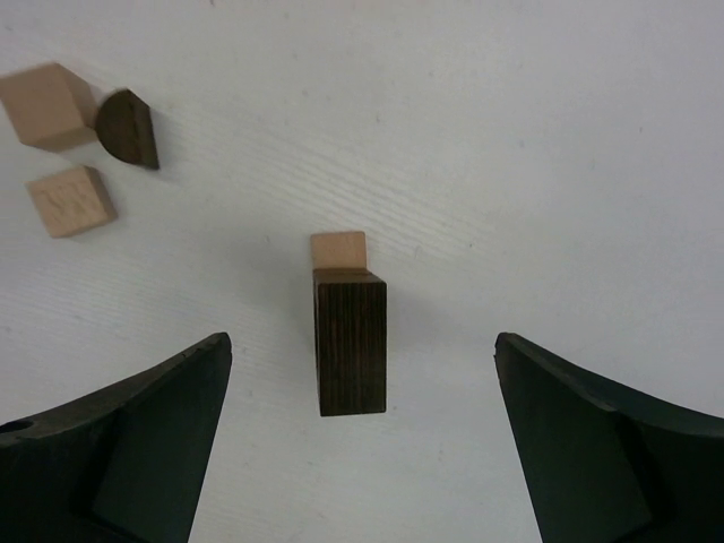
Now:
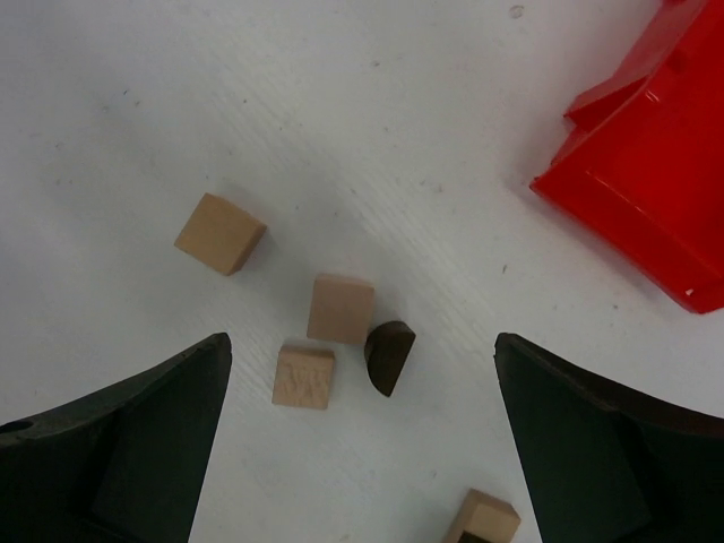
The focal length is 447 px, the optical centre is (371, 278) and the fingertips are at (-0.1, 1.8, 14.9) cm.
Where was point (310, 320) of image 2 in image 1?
[15, 126]
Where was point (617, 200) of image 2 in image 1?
out of view
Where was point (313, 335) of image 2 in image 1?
[27, 138]
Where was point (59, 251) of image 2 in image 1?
out of view
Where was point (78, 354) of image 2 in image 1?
out of view
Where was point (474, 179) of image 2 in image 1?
out of view
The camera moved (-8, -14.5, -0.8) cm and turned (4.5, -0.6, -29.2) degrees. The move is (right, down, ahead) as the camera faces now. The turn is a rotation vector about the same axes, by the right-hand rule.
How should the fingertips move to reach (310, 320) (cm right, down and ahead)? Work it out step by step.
Match in image 1: (15, 126)
Lens distortion: small
Corrected for the turn = (15, 126) rotated by (-4.5, 0.6, 29.2) degrees = (141, 19)
Shift in y = 19 - 320 = -301 px
Pixels from centre = 19 - 278 = -259 px
Depth = (focal length · move down - pixels from centre · move ahead) / shift = (447 · (-14.5) - (-259) · (-0.8)) / (-301) = (-6481.5 - 207.2) / (-301) = -6688.7 / (-301) = 22.2 cm
Right of the camera = (x - centre x) · depth / focal length = (310 - 371) · 22.2 / 447 = -3.0 cm
Down from the camera = (y - centre y) · depth / focal length = (320 - 278) · 22.2 / 447 = 2.1 cm
Offset = (right, down, depth) - fingertips = (-3.0, 2.1, 22.2) - (-0.1, 1.8, 14.9) = (-2.9, 0.3, 7.3) cm
Between the fingers? no
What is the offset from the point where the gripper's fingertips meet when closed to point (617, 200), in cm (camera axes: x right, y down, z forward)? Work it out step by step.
Match in image 1: out of view, so can't triangulate
Depth ≈ 21.4 cm
Right of the camera = (x - centre x) · depth / focal length = (617 - 371) · 21.4 / 447 = 11.8 cm
Down from the camera = (y - centre y) · depth / focal length = (200 - 278) · 21.4 / 447 = -3.7 cm
Offset = (right, down, depth) - fingertips = (11.8, -3.7, 21.4) - (-0.1, 1.8, 14.9) = (11.9, -5.5, 6.5) cm
Between the fingers? no
